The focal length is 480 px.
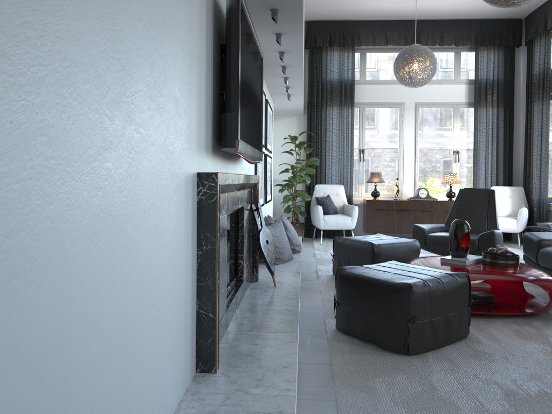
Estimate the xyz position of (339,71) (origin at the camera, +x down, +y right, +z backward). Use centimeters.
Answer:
(-174, 95, -718)

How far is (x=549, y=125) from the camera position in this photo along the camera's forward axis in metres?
6.31

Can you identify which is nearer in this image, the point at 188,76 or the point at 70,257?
the point at 70,257

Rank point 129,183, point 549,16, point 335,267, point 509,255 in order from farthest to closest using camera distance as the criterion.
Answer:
point 549,16 > point 335,267 > point 509,255 > point 129,183

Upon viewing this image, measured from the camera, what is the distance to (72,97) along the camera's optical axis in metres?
0.83

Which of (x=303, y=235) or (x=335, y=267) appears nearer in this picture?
(x=335, y=267)

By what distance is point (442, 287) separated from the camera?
2.54 m

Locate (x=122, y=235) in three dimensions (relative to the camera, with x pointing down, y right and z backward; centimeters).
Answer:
(11, -34, -107)

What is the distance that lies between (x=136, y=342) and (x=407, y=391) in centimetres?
133

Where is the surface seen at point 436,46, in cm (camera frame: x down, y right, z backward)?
(-215, 244, -725)

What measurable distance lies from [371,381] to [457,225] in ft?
5.60

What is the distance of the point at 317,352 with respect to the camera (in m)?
2.48

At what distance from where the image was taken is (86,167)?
89cm

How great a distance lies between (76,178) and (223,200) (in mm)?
1363

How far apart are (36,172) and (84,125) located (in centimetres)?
18

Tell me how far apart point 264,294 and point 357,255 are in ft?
4.21

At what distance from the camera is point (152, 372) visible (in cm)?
129

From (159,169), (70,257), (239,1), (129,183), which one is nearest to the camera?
(70,257)

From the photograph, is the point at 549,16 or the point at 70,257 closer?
the point at 70,257

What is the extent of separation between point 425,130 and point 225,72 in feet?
18.1

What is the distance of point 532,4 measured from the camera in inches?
256

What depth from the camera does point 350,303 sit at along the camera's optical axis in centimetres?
270

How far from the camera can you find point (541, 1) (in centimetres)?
640
